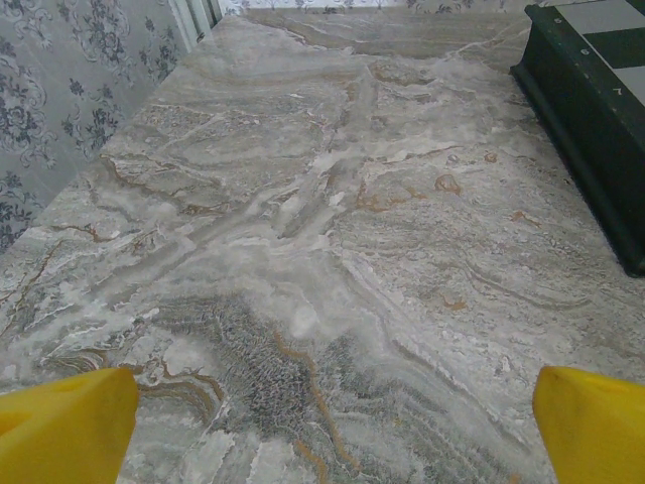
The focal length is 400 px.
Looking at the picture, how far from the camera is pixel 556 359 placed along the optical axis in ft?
0.49

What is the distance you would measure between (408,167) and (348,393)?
0.13 m

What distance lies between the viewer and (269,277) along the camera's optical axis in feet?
0.62

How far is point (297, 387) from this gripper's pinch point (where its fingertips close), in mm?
67

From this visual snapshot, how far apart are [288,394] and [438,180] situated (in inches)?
5.40

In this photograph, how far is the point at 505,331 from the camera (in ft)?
0.52

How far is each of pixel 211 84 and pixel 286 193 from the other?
152 mm

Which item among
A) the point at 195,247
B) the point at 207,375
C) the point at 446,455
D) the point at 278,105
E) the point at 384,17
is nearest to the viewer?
the point at 446,455

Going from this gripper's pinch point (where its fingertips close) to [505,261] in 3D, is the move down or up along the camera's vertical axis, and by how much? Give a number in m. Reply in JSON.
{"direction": "up", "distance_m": 0.026}

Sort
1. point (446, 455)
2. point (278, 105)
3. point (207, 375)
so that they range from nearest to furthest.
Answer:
point (446, 455) < point (207, 375) < point (278, 105)

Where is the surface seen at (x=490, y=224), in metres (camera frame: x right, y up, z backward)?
(0.081, 0.009, -0.195)

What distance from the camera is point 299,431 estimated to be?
5.69 inches

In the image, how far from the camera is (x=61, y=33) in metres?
0.30

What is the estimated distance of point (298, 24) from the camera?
37.2 centimetres

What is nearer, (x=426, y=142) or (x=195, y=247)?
(x=195, y=247)

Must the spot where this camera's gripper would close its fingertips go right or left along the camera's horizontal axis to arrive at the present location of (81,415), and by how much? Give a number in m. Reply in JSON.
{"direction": "left", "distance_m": 0.049}

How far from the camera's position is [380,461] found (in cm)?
13.5

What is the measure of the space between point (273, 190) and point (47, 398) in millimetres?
166

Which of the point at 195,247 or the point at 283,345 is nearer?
the point at 283,345

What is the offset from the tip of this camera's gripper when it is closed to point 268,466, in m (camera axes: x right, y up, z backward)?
(-0.022, -0.044, -0.045)

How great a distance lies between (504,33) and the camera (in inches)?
12.50

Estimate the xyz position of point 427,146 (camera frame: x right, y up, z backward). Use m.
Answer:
(0.061, 0.058, -0.238)

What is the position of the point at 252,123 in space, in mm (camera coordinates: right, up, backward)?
(-52, 83, -275)

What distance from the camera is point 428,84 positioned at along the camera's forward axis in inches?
11.08

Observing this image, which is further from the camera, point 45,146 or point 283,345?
point 45,146

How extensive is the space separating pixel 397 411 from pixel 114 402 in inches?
3.84

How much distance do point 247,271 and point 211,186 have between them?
0.237 ft
